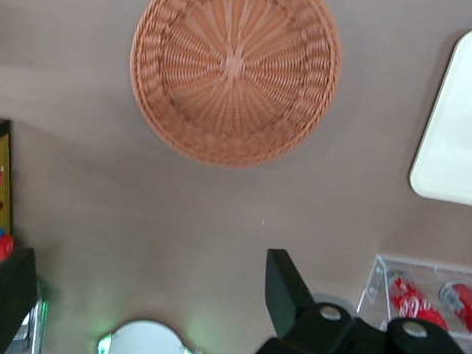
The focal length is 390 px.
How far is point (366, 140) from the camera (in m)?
0.62
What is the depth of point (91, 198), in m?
0.68
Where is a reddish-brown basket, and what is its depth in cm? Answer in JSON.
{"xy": [235, 50], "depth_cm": 58.2}
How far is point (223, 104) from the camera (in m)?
0.60
